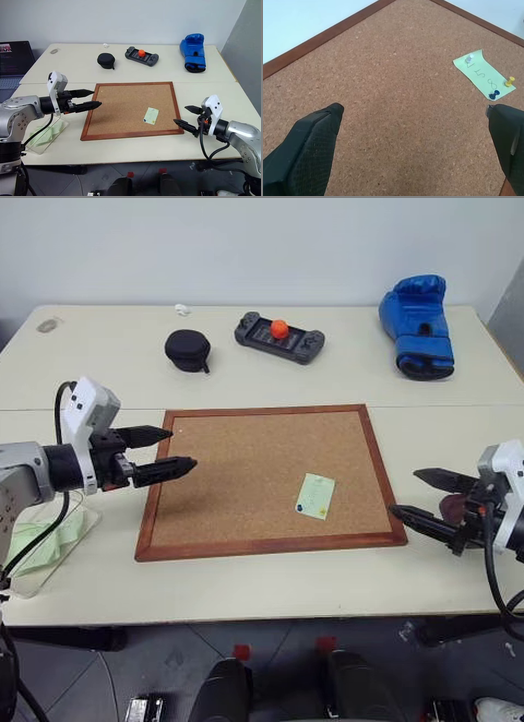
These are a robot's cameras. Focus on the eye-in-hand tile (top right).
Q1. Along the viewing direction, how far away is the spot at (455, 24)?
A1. about 34.8 centimetres

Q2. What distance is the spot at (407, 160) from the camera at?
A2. about 20.2 centimetres

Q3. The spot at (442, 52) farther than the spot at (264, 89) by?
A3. about 7.3 centimetres

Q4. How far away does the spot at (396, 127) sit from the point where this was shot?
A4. about 22.0 centimetres

